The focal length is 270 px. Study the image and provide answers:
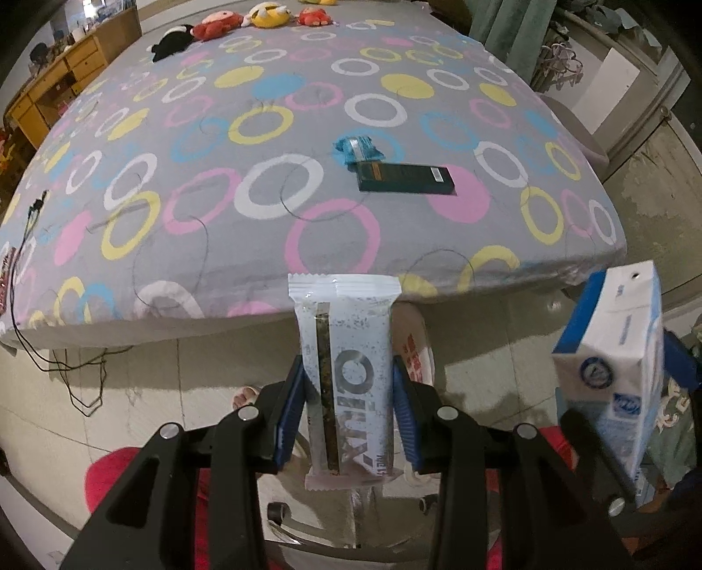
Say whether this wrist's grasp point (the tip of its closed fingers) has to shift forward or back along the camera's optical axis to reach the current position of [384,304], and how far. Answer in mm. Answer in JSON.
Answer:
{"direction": "back", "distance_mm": 20}

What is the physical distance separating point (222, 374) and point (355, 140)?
0.620 m

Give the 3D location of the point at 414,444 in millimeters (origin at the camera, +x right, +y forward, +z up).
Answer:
(19, 68, -44)

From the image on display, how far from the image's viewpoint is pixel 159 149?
309 mm

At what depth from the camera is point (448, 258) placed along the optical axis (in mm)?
285

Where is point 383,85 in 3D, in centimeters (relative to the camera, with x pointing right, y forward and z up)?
(6.6, 39.5, 39.6)

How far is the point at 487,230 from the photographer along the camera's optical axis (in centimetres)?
29.6

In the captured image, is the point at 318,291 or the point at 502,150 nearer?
the point at 318,291

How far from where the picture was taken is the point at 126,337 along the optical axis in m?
0.345

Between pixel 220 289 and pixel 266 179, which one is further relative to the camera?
pixel 266 179

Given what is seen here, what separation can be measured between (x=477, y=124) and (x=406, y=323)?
416 millimetres

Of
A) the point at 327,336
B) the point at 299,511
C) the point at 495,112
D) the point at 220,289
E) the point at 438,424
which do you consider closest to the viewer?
the point at 438,424

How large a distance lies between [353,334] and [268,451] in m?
0.057

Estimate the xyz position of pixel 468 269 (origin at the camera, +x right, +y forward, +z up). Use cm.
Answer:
(14.0, 29.1, 2.9)

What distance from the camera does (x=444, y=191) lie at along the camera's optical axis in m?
0.298

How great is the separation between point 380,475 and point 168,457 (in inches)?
3.60

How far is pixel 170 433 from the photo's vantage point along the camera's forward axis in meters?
0.060

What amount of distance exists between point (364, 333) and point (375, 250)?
18.0cm

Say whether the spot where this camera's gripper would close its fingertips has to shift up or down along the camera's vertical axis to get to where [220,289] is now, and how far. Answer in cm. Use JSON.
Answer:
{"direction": "up", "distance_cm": 4.0}

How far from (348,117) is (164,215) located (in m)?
0.298

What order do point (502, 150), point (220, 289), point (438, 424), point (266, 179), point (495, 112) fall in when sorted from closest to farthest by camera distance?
point (438, 424), point (220, 289), point (266, 179), point (502, 150), point (495, 112)

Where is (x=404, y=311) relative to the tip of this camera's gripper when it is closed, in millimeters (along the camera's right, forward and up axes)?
(105, 367, 3)

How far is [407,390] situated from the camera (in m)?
0.090

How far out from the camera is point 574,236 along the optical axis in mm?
316

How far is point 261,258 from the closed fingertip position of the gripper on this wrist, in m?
0.173

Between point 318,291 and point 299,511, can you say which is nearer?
point 318,291

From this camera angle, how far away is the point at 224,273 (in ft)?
0.839
